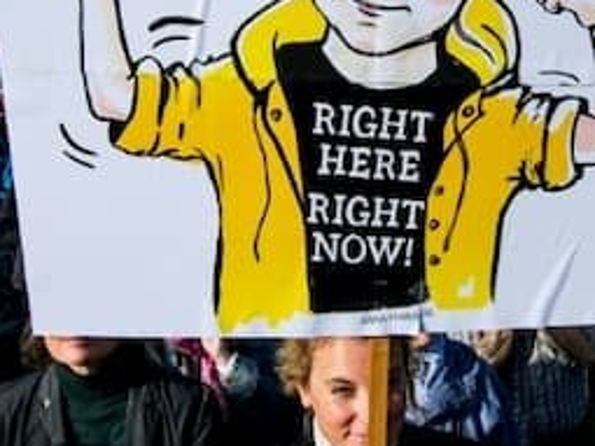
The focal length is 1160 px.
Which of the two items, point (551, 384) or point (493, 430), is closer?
point (493, 430)

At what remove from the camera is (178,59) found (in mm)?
1920

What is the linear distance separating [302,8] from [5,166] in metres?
5.71

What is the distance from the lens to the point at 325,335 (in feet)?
6.74

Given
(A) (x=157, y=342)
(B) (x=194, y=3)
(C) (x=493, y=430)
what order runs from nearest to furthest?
(B) (x=194, y=3)
(C) (x=493, y=430)
(A) (x=157, y=342)

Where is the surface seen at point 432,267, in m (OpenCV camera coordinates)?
(0.24, 0.08, 2.06)

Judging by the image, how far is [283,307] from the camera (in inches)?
80.7

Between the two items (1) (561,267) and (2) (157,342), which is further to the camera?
(2) (157,342)

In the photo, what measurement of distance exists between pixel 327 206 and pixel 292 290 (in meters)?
0.16

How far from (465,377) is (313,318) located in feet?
4.76

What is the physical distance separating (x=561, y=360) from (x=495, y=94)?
251 cm

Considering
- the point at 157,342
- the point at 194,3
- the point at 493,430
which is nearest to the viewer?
the point at 194,3

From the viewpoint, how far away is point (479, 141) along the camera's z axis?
2019mm

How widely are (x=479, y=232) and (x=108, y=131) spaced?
672 mm

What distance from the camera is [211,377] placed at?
422cm

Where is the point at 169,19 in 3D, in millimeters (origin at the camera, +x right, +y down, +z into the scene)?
(-208, -331, 1906)

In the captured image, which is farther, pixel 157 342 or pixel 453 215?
pixel 157 342

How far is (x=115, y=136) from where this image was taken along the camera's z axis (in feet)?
6.34

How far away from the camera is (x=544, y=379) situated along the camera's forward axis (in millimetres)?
4303

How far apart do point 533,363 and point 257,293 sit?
249 centimetres

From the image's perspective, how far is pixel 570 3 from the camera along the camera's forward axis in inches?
77.5

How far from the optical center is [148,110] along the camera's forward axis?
1928mm

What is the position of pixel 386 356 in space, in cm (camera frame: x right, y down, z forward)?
(16, 23, 202)
